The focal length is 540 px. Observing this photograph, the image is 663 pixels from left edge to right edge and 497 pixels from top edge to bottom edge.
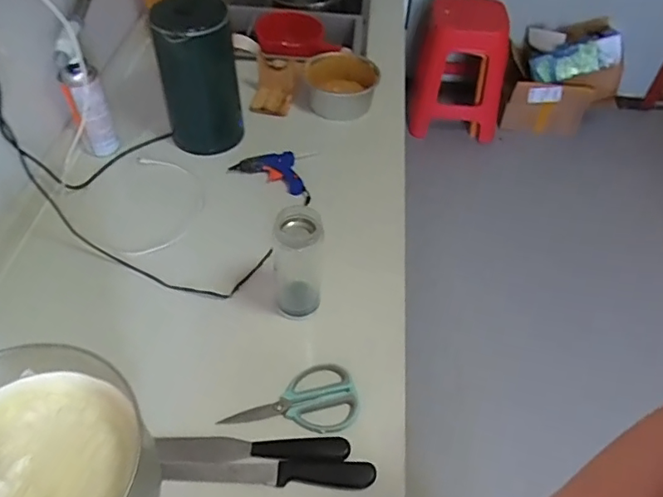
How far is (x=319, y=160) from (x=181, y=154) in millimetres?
290

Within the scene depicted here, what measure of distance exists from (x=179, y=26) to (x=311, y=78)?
1.272ft

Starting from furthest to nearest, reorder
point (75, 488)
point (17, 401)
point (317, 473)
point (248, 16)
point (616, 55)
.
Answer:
point (616, 55)
point (248, 16)
point (317, 473)
point (17, 401)
point (75, 488)

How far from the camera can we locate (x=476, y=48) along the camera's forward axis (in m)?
2.163

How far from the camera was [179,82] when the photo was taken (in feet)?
3.065

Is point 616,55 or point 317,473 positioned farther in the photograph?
point 616,55

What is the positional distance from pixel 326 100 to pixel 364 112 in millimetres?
99

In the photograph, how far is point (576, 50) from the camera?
2225mm

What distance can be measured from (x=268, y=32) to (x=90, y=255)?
821 millimetres

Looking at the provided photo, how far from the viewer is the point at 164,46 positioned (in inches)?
34.33

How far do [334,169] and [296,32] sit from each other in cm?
44.8

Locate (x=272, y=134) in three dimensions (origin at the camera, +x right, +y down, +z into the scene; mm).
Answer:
(-126, -245, 1156)

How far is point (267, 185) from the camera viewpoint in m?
0.993

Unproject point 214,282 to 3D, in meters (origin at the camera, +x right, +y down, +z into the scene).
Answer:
(-0.202, 0.060, 0.932)

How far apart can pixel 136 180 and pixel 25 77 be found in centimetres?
23.9

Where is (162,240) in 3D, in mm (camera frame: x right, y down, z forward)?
(-295, -14, 939)

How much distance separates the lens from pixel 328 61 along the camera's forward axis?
3.812ft

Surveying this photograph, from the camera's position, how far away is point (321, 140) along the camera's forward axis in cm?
115.7

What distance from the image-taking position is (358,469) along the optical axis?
0.657m

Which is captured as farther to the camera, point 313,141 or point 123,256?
point 313,141

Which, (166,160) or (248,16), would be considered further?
(248,16)

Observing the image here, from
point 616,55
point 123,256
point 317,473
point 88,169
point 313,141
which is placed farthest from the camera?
point 616,55

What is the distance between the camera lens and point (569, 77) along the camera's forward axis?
7.687 feet
